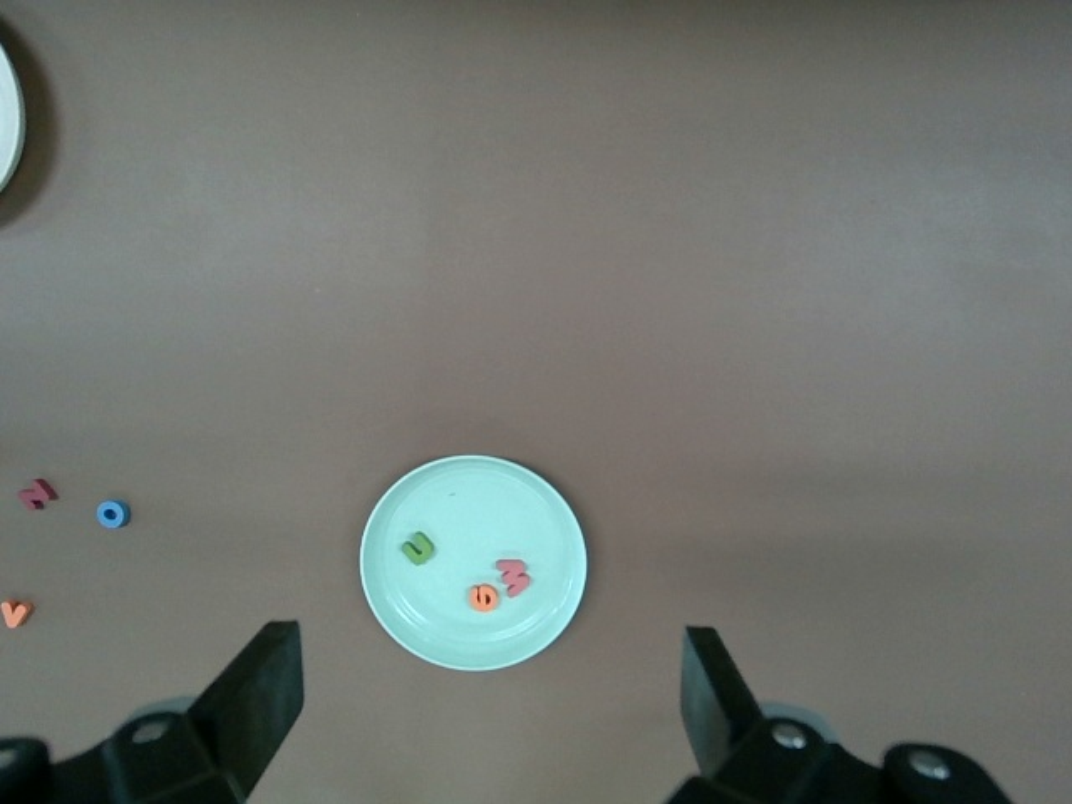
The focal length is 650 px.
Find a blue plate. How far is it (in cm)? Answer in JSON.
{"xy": [486, 511], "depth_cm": 57.7}
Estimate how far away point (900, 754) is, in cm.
10.0
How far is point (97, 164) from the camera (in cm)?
54.8
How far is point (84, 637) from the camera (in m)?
0.607
